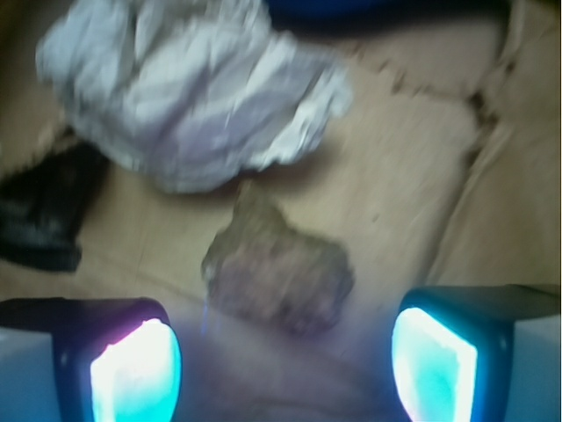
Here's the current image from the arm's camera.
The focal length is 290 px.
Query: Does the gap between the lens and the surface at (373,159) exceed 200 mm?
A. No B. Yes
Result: A
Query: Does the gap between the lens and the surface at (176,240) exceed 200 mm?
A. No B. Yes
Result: A
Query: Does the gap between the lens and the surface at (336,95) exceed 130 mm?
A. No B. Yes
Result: A
